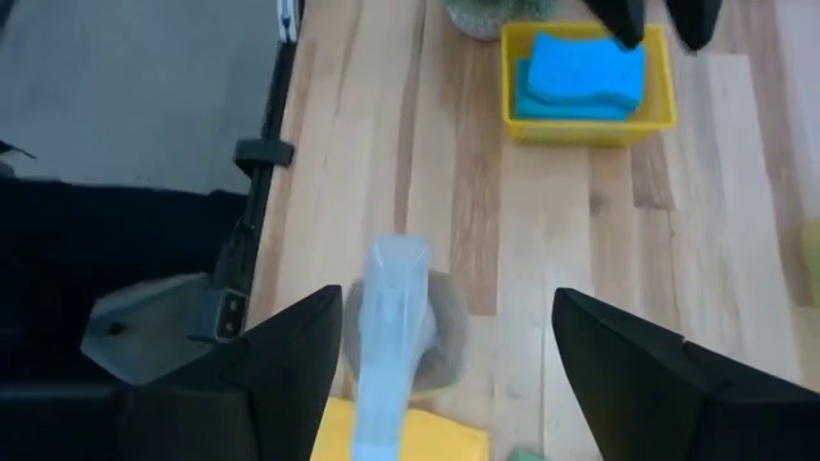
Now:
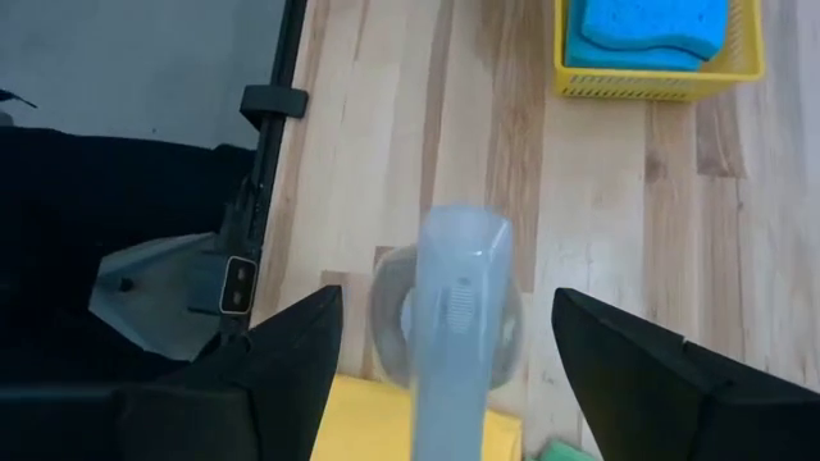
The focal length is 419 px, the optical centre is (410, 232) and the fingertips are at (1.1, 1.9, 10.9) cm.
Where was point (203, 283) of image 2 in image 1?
[199, 314]
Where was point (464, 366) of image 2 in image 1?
[393, 351]
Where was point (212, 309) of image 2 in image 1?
[207, 336]
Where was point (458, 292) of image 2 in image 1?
[389, 293]
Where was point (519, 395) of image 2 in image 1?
[486, 409]
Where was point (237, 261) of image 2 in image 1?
[230, 294]
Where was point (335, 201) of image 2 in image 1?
[318, 239]
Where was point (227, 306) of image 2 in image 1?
[221, 334]
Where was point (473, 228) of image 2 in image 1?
[403, 250]
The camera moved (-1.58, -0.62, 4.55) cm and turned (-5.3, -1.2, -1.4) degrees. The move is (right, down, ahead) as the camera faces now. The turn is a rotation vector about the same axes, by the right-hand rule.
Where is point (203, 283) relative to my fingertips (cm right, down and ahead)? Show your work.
In image 1: (199, 314)
Lens distortion: small
Corrected for the turn = (199, 314) rotated by (5.3, 1.2, 1.4) degrees = (211, 269)
Disparity in y = 269 − 283 = -14 px
Pixels from centre = 269 − 232 = 37 px
Depth = (focal length × move down − pixels from centre × move ahead) ÷ disparity = (419 × (-0.62) − 37 × 4.55) ÷ (-14) = (-259.78 − 168.35) ÷ (-14) = -428.13 ÷ (-14) = 30.6 cm
Right of the camera ≈ -15.3 cm
Down from the camera ≈ 3.7 cm
Offset = (right, down, depth) − fingertips = (-15.3, 3.7, 30.6) − (1.1, 1.9, 10.9) = (-16.4, 1.8, 19.7) cm
Between the fingers? no
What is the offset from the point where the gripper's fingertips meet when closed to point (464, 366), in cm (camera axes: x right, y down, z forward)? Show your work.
In image 1: (393, 351)
Lens distortion: small
Corrected for the turn = (393, 351) rotated by (5.3, 1.2, 1.4) degrees = (400, 310)
Disparity in x = 400 − 464 = -64 px
Pixels from centre = 400 − 410 = -10 px
Depth = (focal length × move right − pixels from centre × move ahead) ÷ disparity = (419 × (-1.58) − (-10) × 4.55) ÷ (-64) = (-662.02 − (-45.5)) ÷ (-64) = -616.52 ÷ (-64) = 9.6 cm
Right of the camera = (x − centre x) × depth ÷ focal length = (464 − 410) × 9.6 ÷ 419 = 1.2 cm
Down from the camera = (y − centre y) × depth ÷ focal length = (366 − 232) × 9.6 ÷ 419 = 3.1 cm
Offset = (right, down, depth) − fingertips = (1.2, 3.1, 9.6) − (1.1, 1.9, 10.9) = (0.1, 1.2, -1.3) cm
Between the fingers? yes
